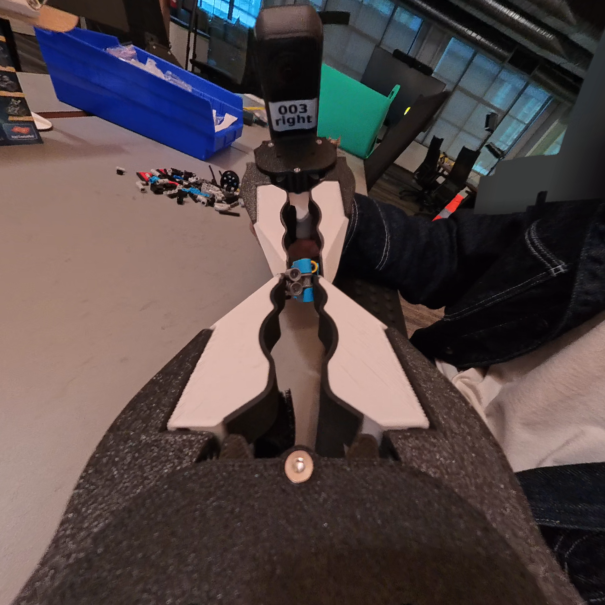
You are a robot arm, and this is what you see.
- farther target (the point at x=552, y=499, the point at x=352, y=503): The point at x=552, y=499.
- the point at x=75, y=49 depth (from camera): 40cm.
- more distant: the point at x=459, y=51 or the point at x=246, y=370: The point at x=459, y=51.
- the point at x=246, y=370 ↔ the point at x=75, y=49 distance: 63cm.
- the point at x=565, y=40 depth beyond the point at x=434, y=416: 359cm.
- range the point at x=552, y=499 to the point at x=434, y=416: 21cm.
